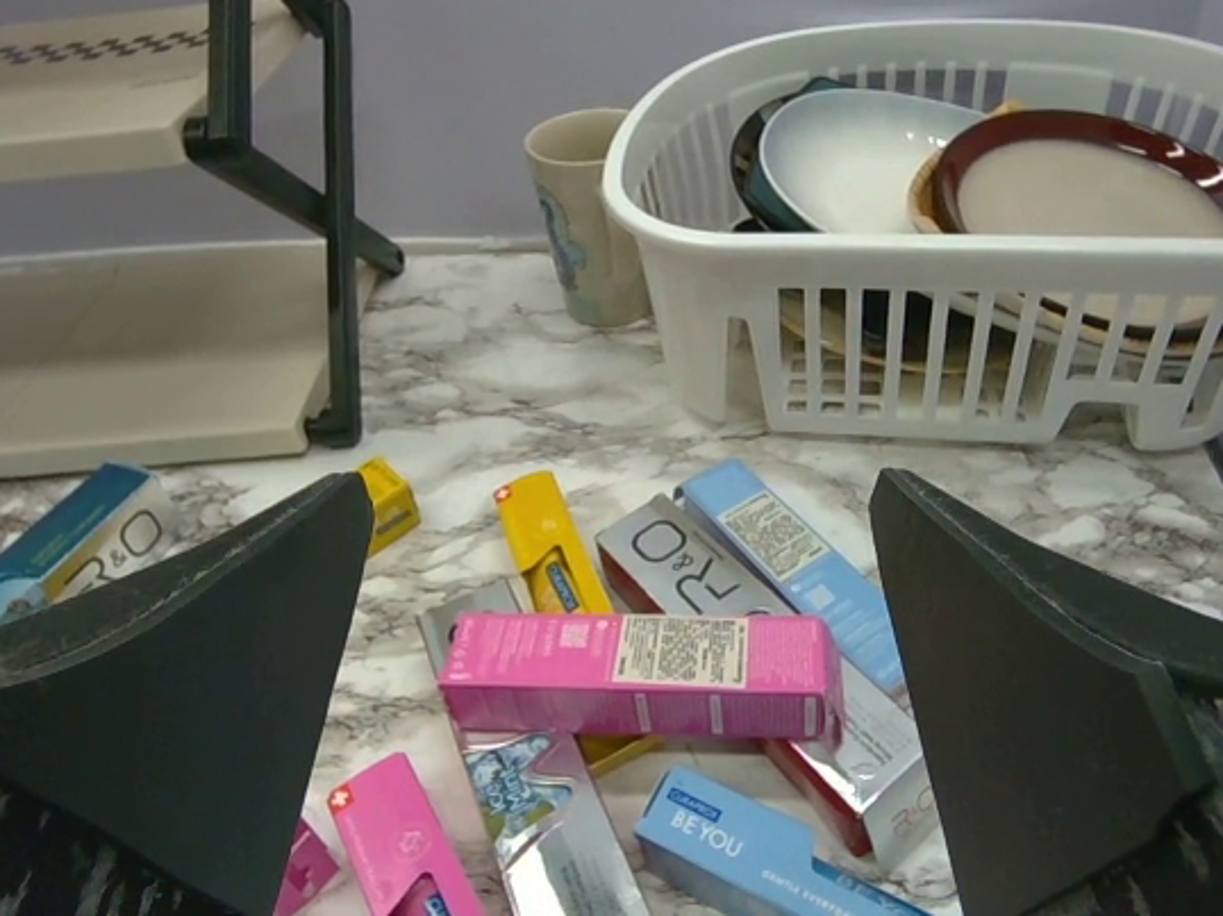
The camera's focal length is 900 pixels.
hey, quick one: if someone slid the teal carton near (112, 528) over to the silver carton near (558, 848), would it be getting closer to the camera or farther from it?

closer

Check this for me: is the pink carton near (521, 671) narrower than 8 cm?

Yes

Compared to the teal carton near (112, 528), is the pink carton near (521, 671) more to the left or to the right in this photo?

right

